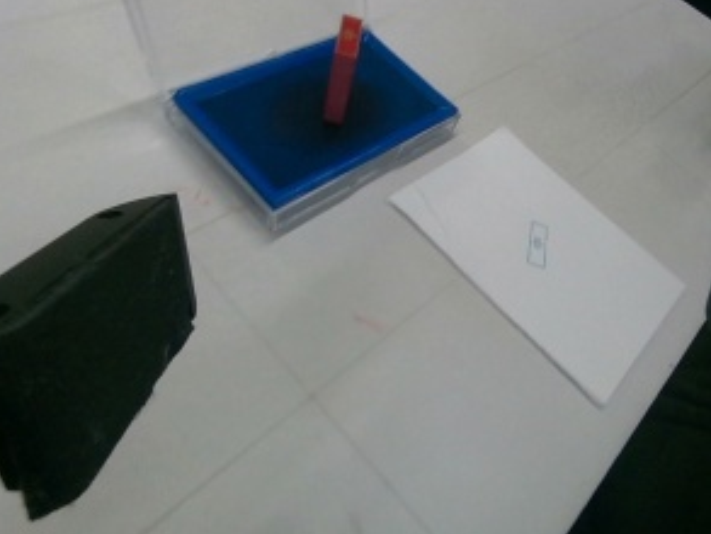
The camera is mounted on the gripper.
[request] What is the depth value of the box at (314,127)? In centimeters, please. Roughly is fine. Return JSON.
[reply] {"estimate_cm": 27}
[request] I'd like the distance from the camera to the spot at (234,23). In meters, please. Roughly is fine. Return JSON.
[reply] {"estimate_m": 0.33}
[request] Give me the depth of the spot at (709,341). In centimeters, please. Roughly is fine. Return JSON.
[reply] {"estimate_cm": 27}
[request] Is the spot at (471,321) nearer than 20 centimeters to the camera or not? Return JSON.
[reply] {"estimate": false}
